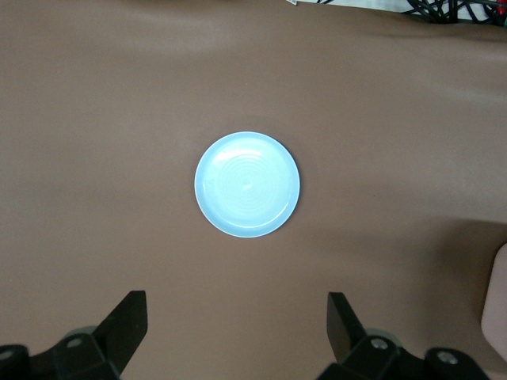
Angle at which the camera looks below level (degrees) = 81
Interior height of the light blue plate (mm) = 11
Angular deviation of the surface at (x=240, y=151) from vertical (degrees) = 83
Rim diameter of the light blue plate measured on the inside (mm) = 172
